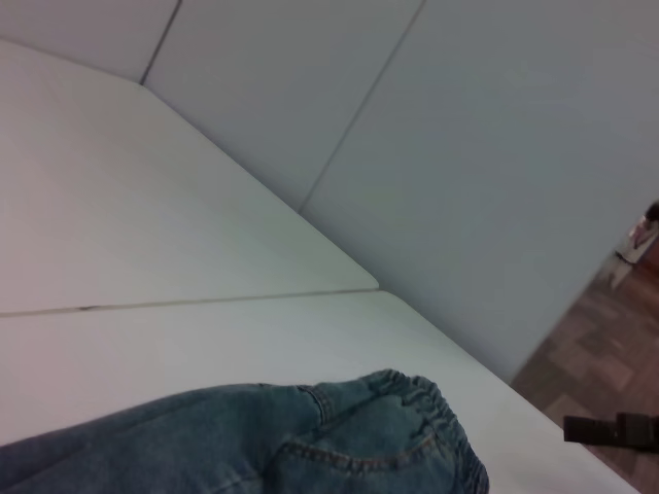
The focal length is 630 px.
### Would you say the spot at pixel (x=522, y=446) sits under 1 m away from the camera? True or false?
true

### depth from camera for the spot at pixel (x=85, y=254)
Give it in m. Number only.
0.502

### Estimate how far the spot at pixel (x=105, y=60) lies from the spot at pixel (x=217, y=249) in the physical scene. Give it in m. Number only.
0.537

